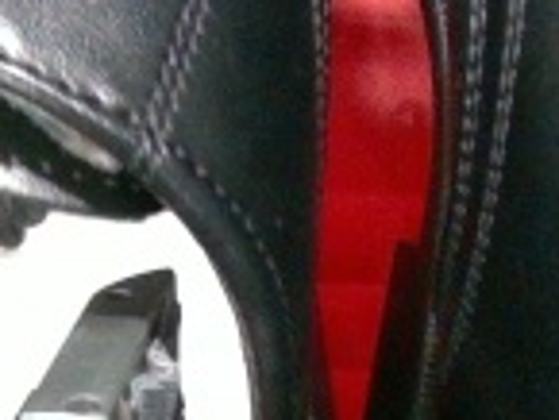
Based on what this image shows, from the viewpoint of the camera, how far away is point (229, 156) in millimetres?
92

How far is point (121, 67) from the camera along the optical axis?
8.7 centimetres

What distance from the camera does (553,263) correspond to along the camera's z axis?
0.090 m

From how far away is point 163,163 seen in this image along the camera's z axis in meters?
0.086

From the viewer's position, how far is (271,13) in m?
0.104

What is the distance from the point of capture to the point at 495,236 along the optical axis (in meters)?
0.099

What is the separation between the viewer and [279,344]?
0.093m

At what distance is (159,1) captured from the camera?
0.300 feet

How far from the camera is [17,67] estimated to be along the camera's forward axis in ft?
0.268
